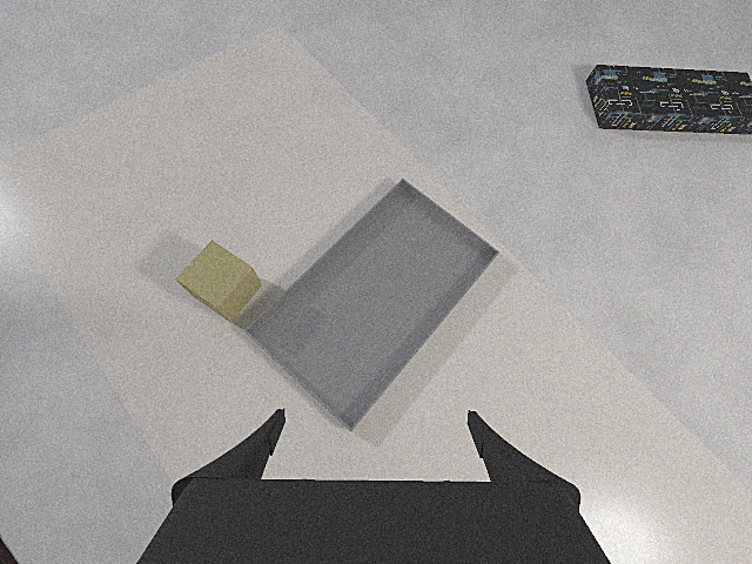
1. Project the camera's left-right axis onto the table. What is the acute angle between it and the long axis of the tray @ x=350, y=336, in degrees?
49 deg.
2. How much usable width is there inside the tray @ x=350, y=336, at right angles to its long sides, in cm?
10.1 centimeters.
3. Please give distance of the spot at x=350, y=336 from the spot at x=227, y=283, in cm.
9.6 centimeters.
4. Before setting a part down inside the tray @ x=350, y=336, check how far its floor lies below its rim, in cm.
1.1 centimeters.
